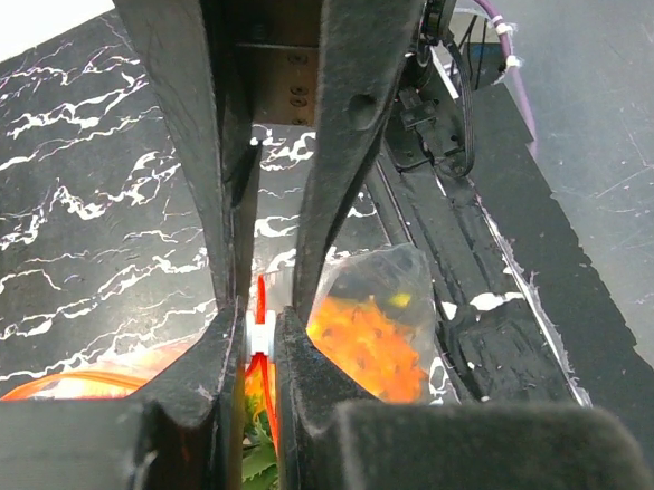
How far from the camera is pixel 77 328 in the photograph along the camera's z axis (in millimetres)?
431

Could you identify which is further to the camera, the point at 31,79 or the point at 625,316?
the point at 31,79

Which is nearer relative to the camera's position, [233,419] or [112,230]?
[233,419]

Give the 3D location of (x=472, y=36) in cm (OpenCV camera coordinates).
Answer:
(13.3, -19.4, 47.2)

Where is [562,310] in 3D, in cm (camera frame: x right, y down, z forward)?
(17.8, 5.1, 39.0)

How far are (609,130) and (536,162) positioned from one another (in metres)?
0.06

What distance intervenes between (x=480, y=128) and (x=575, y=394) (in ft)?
0.74

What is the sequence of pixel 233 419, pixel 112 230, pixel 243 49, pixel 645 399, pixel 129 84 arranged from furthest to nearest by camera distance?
1. pixel 129 84
2. pixel 112 230
3. pixel 645 399
4. pixel 243 49
5. pixel 233 419

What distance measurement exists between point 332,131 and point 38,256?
1.468 feet

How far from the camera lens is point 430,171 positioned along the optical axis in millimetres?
438

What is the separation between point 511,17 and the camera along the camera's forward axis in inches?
18.65

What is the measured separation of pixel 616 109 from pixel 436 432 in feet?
1.58

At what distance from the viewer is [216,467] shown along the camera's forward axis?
6.4 cm

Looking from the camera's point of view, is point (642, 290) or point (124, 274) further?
point (124, 274)

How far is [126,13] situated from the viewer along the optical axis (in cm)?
10.5

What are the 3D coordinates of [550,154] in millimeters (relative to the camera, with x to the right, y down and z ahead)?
(185, -75, 429)

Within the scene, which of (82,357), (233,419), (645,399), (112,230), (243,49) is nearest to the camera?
(233,419)

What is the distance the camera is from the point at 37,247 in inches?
18.19

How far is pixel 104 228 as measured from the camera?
45.9 centimetres

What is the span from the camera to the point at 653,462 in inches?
13.94

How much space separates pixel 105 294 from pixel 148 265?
1.97 inches

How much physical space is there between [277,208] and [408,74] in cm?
16.3

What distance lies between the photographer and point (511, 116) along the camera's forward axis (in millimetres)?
442
